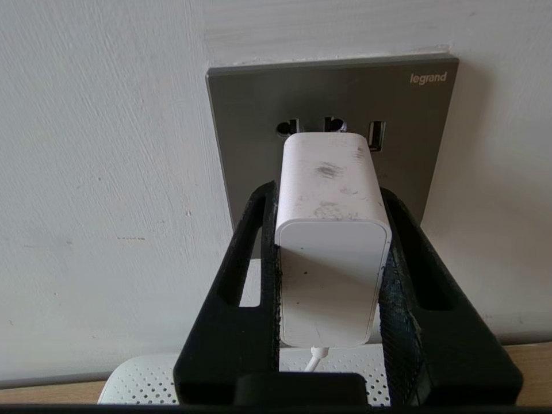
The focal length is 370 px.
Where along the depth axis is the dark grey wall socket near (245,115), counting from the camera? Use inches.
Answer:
Approx. 5.2 inches
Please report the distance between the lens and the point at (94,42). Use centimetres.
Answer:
Approx. 12.5 centimetres
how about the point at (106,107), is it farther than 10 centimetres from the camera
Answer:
Yes
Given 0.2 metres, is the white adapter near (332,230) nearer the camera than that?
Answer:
Yes
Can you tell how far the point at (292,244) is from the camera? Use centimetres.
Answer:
Approx. 9.8 centimetres
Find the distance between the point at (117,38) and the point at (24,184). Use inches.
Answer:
Approx. 3.0 inches
